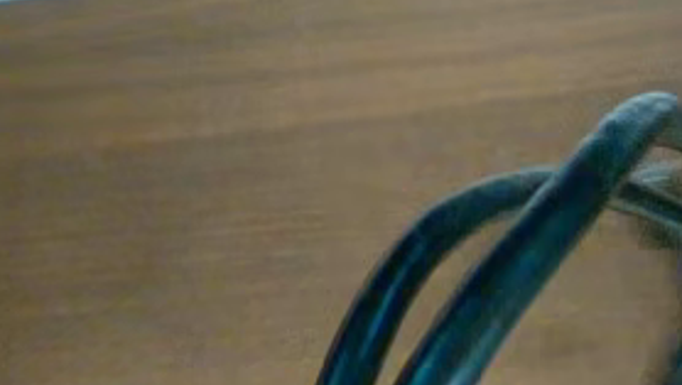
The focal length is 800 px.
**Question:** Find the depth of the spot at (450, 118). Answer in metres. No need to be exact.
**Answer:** 0.59 m

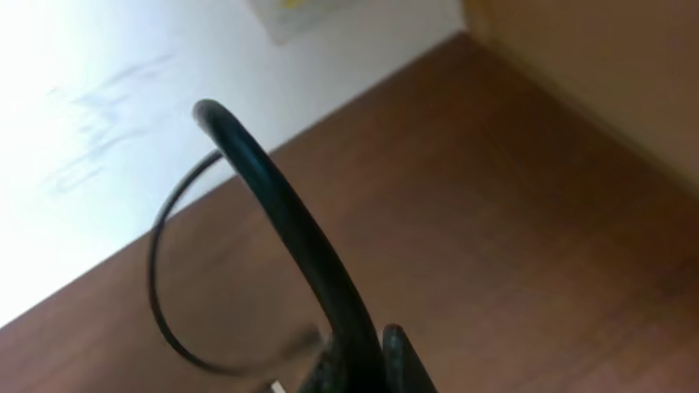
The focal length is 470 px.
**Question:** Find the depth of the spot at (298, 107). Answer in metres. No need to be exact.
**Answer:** 0.60 m

